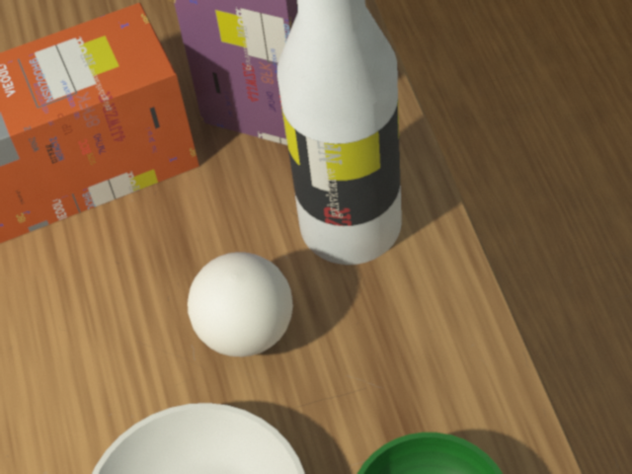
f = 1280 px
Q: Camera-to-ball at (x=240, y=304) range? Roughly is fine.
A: About 67cm.
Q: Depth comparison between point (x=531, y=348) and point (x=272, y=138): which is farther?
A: Point (x=531, y=348).
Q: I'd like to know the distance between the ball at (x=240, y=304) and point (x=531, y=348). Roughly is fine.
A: About 109cm.
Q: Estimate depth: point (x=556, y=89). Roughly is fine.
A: About 194cm.
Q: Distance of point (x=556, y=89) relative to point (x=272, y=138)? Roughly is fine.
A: About 122cm.
